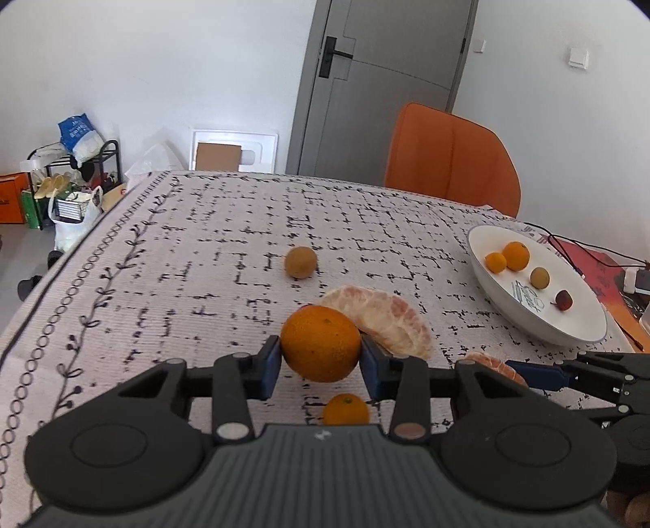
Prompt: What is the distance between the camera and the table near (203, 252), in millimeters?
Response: 254 millimeters

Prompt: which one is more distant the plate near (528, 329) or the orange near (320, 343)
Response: The plate

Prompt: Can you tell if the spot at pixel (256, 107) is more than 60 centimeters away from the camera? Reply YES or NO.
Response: YES

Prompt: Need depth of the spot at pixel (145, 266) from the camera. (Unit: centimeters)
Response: 22.4 centimeters

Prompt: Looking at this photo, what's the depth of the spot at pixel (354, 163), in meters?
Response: 1.632 meters

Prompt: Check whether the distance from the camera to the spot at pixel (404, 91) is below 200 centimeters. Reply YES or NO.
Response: YES

